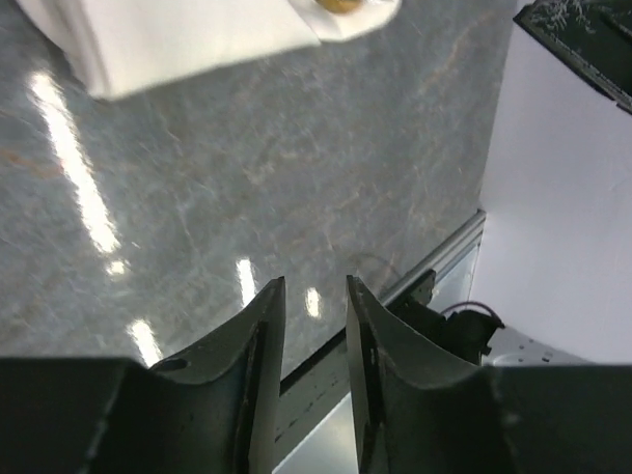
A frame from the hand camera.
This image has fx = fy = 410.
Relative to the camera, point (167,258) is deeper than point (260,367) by 8 inches.
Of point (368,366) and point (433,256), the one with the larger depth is point (433,256).
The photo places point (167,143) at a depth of 10 inches.
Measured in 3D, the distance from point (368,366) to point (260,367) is 1 inch.
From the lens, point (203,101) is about 10 inches away.
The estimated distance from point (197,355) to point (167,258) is 9 inches.
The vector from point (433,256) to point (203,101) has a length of 20 inches.
